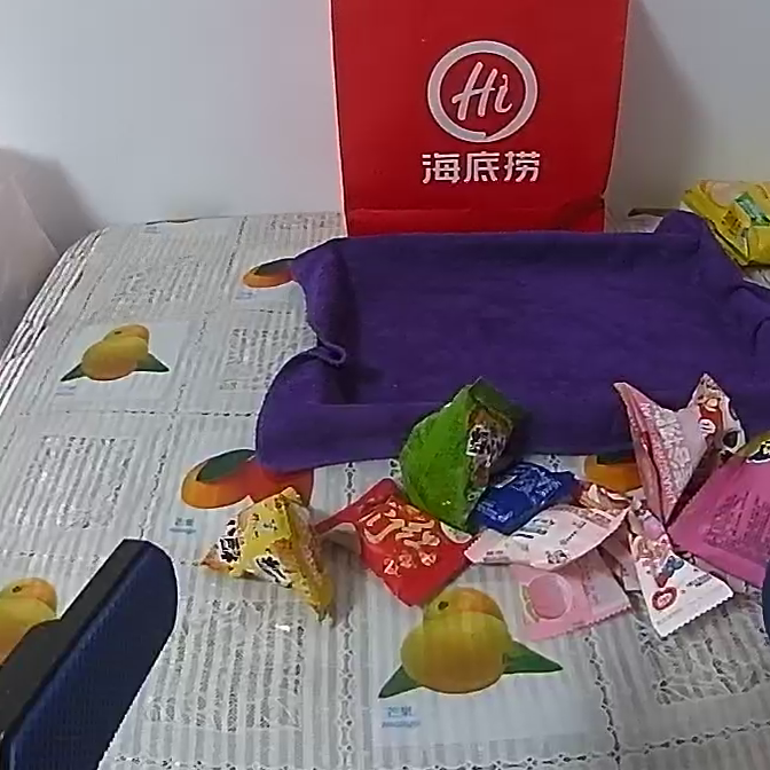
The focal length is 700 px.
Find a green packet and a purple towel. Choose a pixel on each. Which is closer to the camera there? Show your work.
Green packet: at (453, 453), depth ~ 36.2 cm
Purple towel: at (548, 319), depth ~ 53.8 cm
Comparison: 36.2 < 53.8
Answer: green packet
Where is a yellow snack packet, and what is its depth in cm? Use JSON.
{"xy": [757, 220], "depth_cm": 60.0}
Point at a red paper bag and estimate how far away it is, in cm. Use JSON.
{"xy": [478, 49], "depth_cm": 49.2}
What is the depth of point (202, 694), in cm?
28.9
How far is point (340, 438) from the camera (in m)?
0.407
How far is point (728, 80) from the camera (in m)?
0.649
